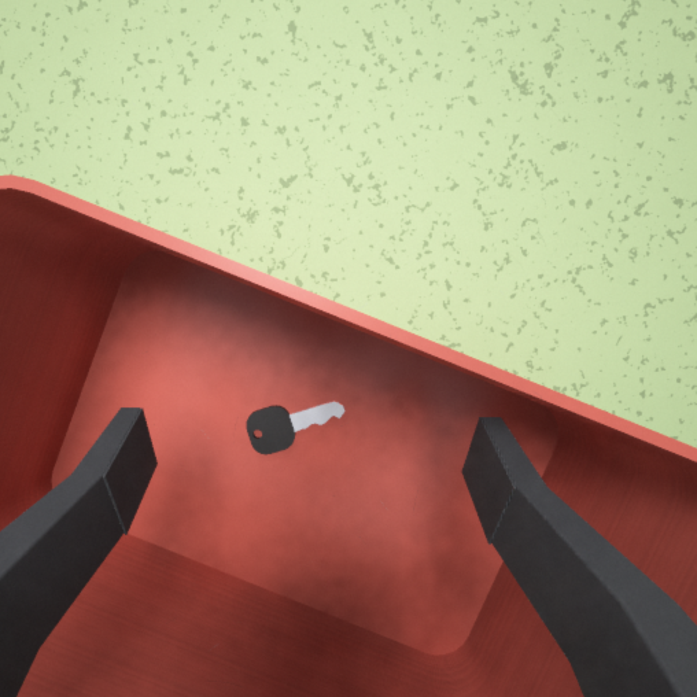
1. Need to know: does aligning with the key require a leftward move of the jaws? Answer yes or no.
yes
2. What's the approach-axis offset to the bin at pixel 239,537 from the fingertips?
0.6 inches
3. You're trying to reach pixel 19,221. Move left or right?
left
